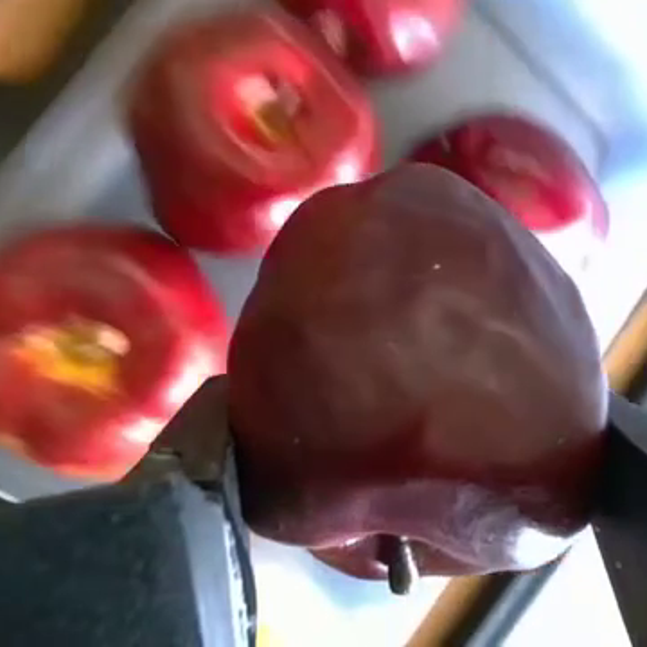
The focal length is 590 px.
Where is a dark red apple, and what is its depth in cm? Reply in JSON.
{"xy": [417, 367], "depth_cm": 7.7}
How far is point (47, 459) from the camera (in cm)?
16.7
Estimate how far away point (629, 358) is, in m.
0.294
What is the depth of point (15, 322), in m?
0.159
